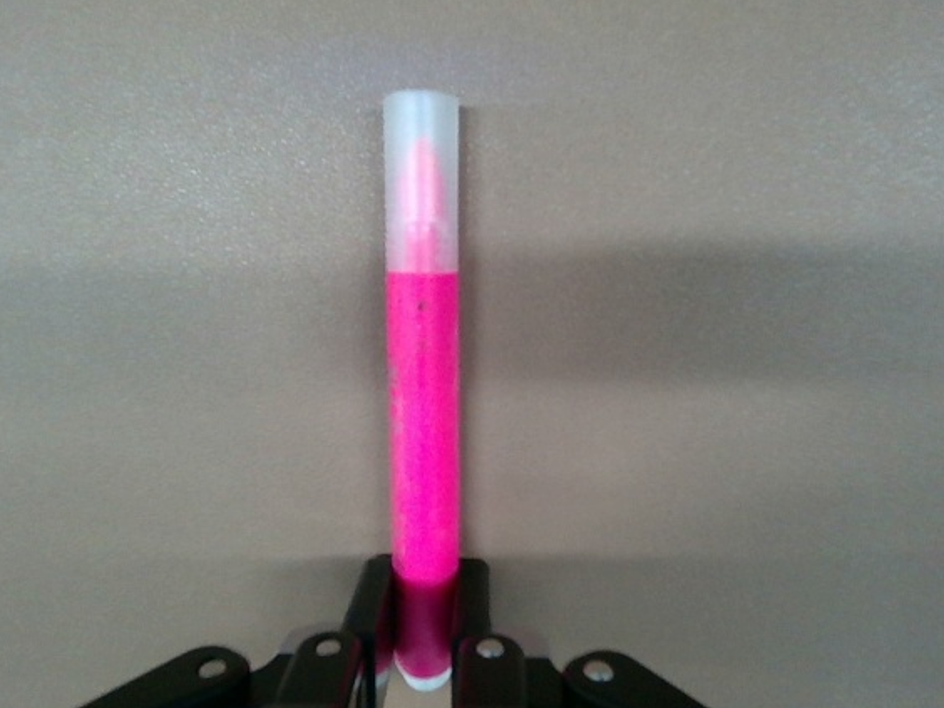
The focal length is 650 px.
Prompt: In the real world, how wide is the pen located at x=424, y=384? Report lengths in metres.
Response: 0.015 m.

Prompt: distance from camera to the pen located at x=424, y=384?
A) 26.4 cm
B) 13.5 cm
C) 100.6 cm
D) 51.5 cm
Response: B) 13.5 cm

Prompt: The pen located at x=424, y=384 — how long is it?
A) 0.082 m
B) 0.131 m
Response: B) 0.131 m

